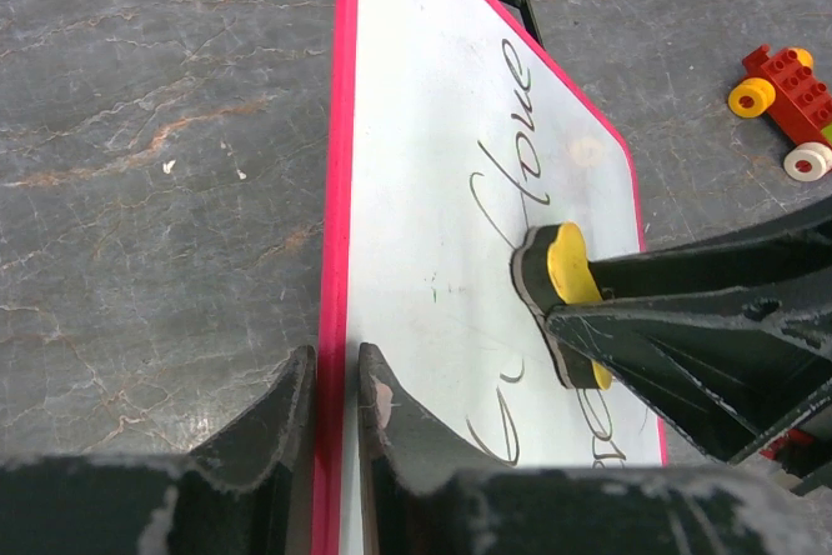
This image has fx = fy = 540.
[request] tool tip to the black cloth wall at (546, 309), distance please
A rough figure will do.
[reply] There isn't a black cloth wall in this view.
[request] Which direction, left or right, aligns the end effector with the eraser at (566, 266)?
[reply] From what I can see, right.
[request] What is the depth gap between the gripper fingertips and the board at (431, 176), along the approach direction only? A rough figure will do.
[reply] Around 3 inches forward.
